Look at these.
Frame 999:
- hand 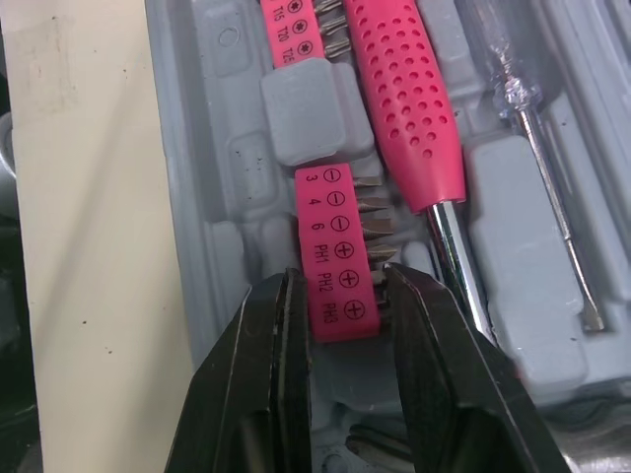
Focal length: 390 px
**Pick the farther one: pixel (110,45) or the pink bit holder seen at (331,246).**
pixel (110,45)

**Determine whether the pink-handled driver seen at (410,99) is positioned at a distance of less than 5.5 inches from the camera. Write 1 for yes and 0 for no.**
1

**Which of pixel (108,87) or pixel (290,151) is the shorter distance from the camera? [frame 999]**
pixel (290,151)

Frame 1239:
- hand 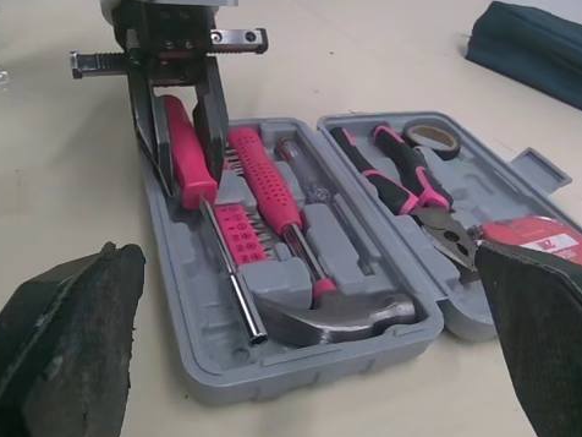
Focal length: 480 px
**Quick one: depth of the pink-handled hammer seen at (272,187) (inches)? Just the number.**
10.9

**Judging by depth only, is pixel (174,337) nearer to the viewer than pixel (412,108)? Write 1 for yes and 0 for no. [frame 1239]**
1

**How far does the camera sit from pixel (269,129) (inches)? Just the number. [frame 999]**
4.8

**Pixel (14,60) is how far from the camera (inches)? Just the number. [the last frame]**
15.5

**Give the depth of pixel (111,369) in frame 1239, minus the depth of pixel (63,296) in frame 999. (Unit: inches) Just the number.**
-2.2

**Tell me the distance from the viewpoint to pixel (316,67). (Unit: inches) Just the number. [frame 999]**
4.5

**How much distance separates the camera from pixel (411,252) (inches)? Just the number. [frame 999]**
4.2

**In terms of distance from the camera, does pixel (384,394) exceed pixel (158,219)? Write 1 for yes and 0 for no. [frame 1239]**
0

